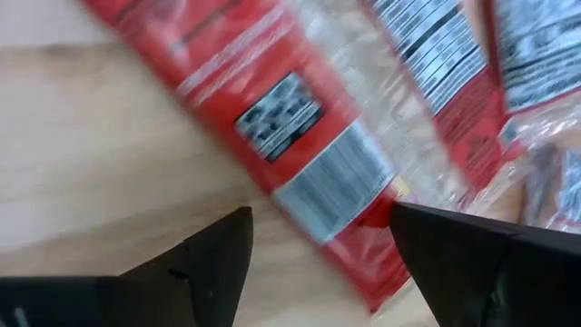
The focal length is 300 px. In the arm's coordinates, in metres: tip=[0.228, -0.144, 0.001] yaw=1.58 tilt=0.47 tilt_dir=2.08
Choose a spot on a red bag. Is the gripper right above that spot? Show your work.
Red bag: at (300, 154)
Spot straight below the gripper: (320, 218)
Offset right in the picture: about -0.013 m
Offset up in the picture: about 0.025 m
Picture right, in the arm's axes = (cos(yaw), sin(yaw)) = (cos(1.58), sin(1.58)) = (-0.009, 1.000)
Picture up, in the arm's axes = (-sin(yaw), cos(yaw)) = (-1.000, -0.009)
Move = offset right * picture right + offset up * picture up = -0.013 * (-0.009, 1.000) + 0.025 * (-1.000, -0.009) = (-0.025, -0.013) m
Target = tip + move = (0.228, -0.144) + (-0.025, -0.013) = (0.203, -0.157) m
Length of the move = sqrt((-0.025)^2 + (-0.013)^2) = 0.028 m
Lined up (within 0.02 m)? 0.028 >= 0.02, so no
